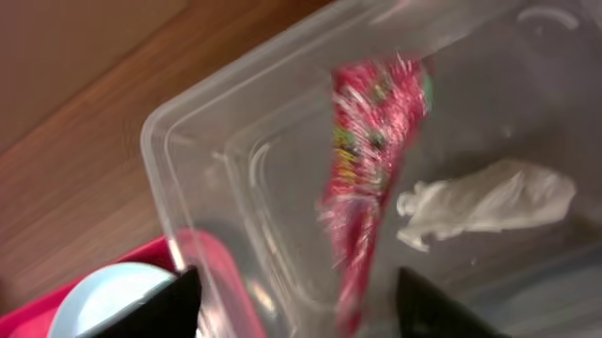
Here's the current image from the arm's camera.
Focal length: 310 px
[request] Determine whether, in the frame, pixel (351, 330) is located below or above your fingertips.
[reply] Below.
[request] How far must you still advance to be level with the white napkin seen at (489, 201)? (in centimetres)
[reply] 10.1
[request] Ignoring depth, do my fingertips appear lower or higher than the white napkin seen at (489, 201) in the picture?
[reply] Lower.
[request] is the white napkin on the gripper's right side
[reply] Yes.
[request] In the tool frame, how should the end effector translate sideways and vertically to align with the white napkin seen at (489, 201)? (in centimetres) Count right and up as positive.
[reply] (12.5, -3.1)
